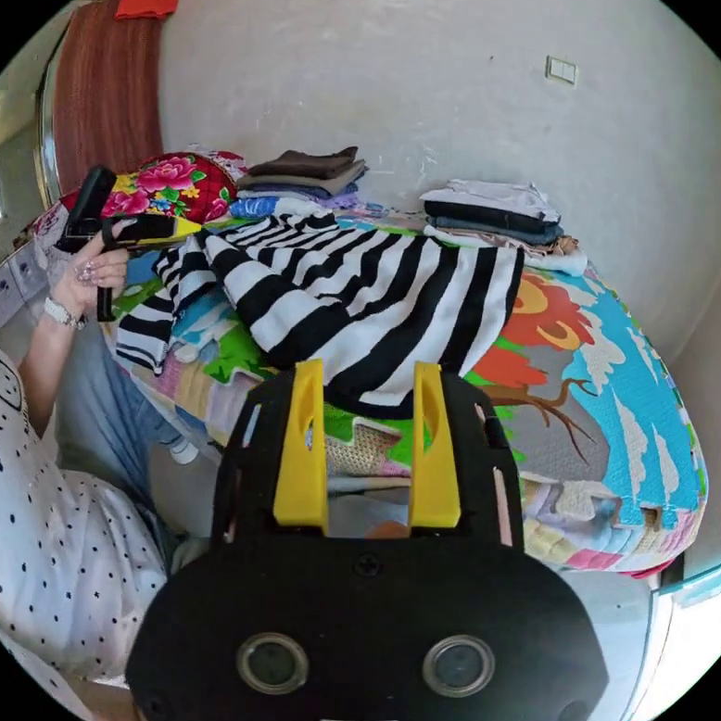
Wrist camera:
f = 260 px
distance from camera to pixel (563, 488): 0.219 metres
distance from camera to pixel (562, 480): 0.226 metres
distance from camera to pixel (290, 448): 0.076 metres
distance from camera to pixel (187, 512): 0.835 metres
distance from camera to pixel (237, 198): 1.058 metres
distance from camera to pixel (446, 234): 0.822 metres
